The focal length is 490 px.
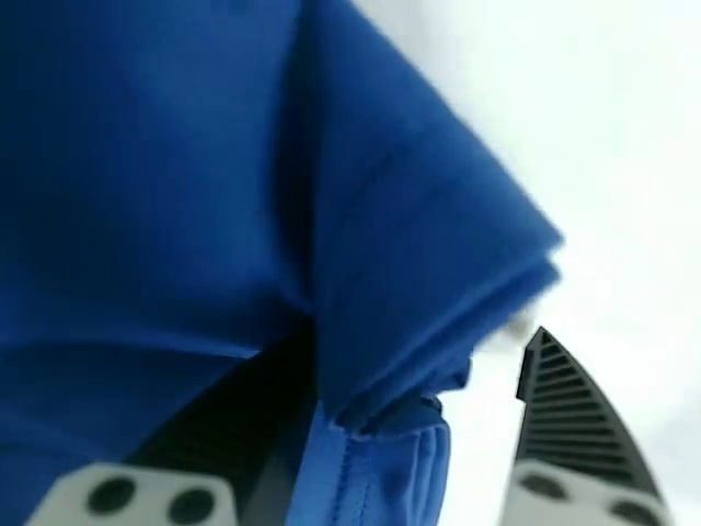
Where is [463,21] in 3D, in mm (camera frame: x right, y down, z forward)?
(17, -41, 83)

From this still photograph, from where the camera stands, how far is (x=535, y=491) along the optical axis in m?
0.076

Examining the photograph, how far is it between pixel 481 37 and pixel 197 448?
0.085m

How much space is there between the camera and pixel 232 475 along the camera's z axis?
80 millimetres

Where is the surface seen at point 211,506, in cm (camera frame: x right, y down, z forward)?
(-2.2, 3.6, 7.2)

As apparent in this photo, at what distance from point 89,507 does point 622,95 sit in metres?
0.108

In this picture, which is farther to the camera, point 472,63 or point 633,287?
point 633,287

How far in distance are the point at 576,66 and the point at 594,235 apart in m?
0.035

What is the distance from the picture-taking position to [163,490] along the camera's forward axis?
7.3 cm

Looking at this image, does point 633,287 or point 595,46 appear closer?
point 595,46

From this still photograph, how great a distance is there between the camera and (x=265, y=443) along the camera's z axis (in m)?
0.087

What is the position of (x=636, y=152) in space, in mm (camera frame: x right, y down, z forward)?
(52, -21, 93)

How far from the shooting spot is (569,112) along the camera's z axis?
3.55 inches

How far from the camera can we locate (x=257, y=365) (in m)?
0.109

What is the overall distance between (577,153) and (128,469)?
0.095 m

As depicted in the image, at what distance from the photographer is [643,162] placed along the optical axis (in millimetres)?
94

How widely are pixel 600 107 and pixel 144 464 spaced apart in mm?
99

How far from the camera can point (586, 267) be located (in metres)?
0.109

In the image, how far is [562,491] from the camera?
0.248 feet
